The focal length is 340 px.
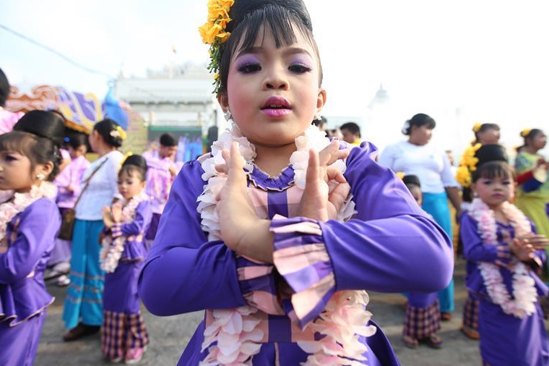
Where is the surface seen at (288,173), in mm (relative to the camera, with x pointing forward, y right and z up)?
(1056, 44, 30)

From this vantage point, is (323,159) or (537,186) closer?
(323,159)

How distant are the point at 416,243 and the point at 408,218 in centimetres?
7

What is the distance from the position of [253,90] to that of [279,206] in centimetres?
35

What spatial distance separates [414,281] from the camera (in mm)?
765

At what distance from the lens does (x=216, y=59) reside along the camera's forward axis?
1.33m

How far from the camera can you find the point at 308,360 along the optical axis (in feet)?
2.93

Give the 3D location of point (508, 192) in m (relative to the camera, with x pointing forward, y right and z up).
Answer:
(2.56, 1.77, -0.07)

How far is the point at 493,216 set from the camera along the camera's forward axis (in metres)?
2.55

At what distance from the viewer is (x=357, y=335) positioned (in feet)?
3.25

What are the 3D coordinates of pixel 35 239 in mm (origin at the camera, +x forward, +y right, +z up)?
(1941, -1355, -318)

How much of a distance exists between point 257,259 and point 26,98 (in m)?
12.5

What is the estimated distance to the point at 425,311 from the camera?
3.36 metres

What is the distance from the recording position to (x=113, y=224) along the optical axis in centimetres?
326

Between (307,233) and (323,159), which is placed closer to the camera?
(307,233)

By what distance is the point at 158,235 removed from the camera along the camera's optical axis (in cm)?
100

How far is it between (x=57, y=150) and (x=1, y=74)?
3.75 feet

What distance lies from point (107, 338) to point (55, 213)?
1602 millimetres

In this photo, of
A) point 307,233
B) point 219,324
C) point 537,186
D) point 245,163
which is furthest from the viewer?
point 537,186

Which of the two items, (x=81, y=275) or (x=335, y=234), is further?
(x=81, y=275)

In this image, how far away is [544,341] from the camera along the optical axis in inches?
90.1

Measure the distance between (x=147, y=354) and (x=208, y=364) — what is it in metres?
2.85

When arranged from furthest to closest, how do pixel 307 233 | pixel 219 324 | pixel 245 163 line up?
pixel 245 163, pixel 219 324, pixel 307 233
